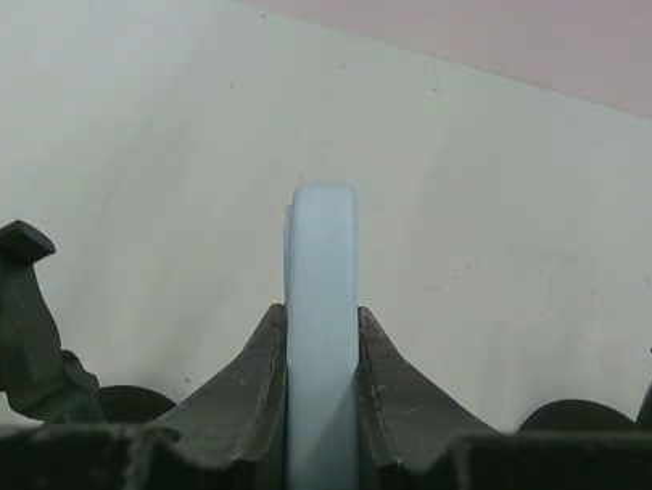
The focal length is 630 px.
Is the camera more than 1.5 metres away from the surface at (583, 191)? Nope
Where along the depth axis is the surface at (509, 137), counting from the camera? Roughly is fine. 0.64 metres
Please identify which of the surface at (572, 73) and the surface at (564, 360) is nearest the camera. The surface at (564, 360)
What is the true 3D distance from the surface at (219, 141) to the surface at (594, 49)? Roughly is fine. 0.40 metres
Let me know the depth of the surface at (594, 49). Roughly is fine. 0.65 metres
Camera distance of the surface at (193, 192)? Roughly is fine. 0.56 metres
